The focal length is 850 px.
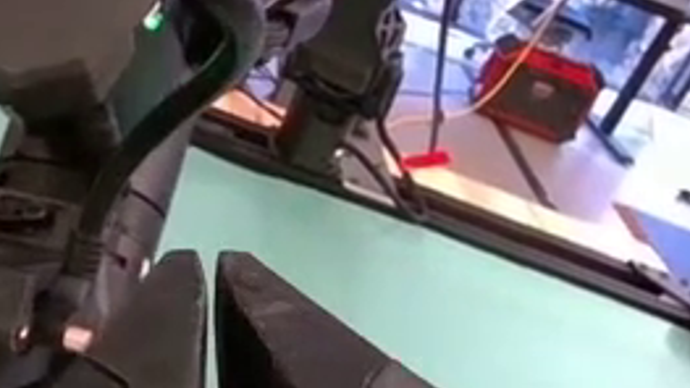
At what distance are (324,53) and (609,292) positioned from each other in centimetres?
32.4

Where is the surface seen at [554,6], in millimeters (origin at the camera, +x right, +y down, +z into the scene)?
(866, -807, 3910)

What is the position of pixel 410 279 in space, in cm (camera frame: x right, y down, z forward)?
(4.5, 6.3, 67.2)

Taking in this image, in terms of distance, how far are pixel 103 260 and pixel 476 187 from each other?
69.5 cm

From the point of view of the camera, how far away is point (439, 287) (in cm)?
68.0

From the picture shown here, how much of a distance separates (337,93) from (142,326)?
0.633 m

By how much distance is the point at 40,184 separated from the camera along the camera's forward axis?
0.222 meters

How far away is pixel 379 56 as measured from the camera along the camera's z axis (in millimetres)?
675

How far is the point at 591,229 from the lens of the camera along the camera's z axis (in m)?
0.907

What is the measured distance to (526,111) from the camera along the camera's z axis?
3.969 metres

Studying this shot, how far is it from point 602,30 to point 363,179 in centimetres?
352.3

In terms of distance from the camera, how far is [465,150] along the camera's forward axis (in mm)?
3562

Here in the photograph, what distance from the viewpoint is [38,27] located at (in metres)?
0.167

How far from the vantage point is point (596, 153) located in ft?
13.927

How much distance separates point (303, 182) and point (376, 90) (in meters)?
0.098

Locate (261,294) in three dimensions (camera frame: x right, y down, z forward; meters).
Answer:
(-0.009, 0.011, 0.092)

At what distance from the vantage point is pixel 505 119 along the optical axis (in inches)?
156.70
